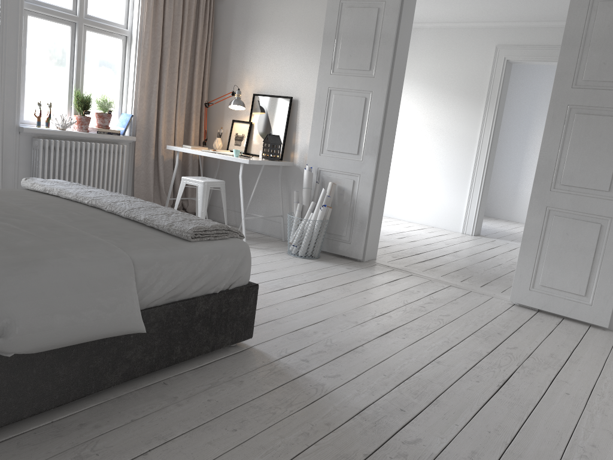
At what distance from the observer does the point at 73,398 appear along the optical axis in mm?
1856

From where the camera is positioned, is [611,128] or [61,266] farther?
[611,128]

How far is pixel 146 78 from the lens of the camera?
5.10 meters

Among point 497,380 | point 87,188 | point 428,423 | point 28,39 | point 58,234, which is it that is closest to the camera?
point 58,234

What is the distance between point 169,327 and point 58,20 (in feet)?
11.7

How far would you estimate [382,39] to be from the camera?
4.46 m

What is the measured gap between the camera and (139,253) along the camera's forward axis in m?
2.04

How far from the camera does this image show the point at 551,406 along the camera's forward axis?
239cm

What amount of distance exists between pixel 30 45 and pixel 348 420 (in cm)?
407

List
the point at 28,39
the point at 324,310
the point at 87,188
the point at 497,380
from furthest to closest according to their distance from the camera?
1. the point at 28,39
2. the point at 324,310
3. the point at 87,188
4. the point at 497,380

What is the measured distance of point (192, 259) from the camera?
2212mm

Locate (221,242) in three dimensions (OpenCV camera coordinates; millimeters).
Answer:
(-387, 64, 2409)

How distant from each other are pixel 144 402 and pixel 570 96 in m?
3.35

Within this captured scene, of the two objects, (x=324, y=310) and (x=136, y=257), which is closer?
(x=136, y=257)

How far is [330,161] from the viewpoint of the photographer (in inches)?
188

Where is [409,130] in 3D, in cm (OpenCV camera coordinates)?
(150, -142, 769)

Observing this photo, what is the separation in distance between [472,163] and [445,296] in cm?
368

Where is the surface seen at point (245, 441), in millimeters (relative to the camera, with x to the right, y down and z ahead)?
(-208, 731, 1818)

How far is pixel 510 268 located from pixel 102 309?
4.54 metres

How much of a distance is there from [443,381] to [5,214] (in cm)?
202

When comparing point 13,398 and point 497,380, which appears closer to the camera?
point 13,398

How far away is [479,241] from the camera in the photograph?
22.3 feet

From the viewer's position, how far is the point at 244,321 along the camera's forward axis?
100 inches
